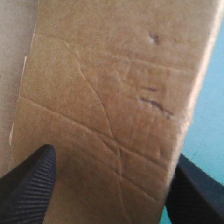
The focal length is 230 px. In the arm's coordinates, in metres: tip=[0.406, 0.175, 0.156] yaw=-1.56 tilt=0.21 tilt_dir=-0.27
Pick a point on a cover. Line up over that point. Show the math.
Cover: at (111, 93)
Where the gripper would land: (108, 161)
Error right in the picture ≈ -0.001 m
Error up in the picture ≈ 0.038 m
Picture right, in the arm's axes = (cos(yaw), sin(yaw)) = (cos(-1.56), sin(-1.56)) = (0.011, -1.000)
Picture up, in the arm's axes = (-sin(yaw), cos(yaw)) = (1.000, 0.011)
Move = error right × picture right + error up × picture up = -0.001 × (0.011, -1.000) + 0.038 × (1.000, 0.011) = (0.038, 0.001) m
Goal = tip + move = (0.406, 0.175) + (0.038, 0.001) = (0.444, 0.176) m
Distance to move = √(0.038² + 0.001²) = 0.038 m
Lined up to begin with (within 0.02 m)? 0.038 ≥ 0.02, so no
